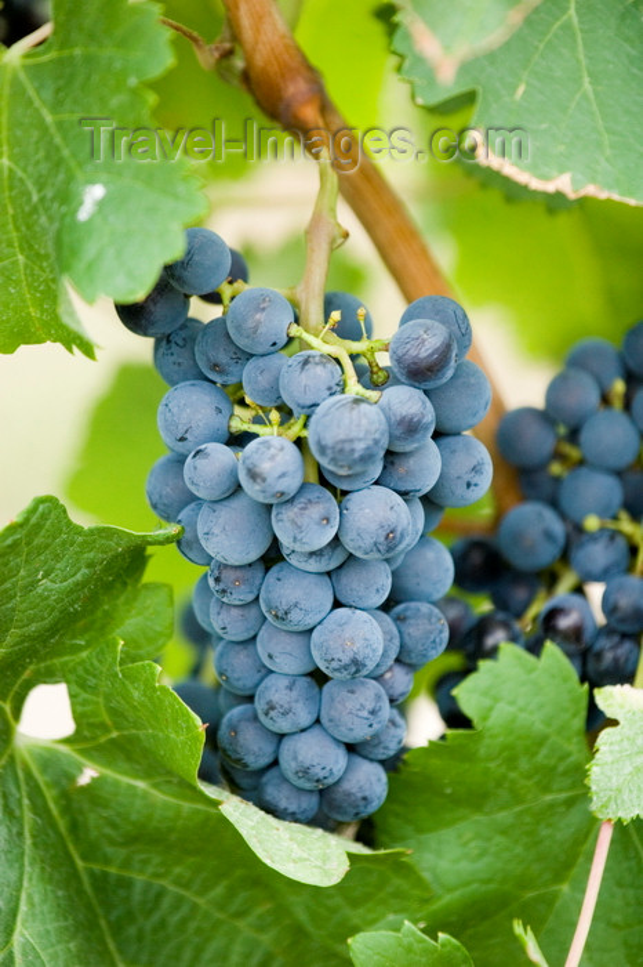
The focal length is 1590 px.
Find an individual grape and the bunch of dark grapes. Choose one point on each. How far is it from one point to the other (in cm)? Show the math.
Individual grape: pixel (347, 434), depth ≈ 28.8 cm
Bunch of dark grapes: pixel (311, 518), depth ≈ 29.8 cm
Gap across the image ≈ 1.7 cm
Depth gap = 29.8 − 28.8 = 1.0 cm
Total distance = √(gap across the image² + depth gap²) = √(1.7² + 1.0²) = 2.0 cm
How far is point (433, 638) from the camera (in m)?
0.33
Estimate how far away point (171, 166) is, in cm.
29.4
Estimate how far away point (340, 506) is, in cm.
30.8
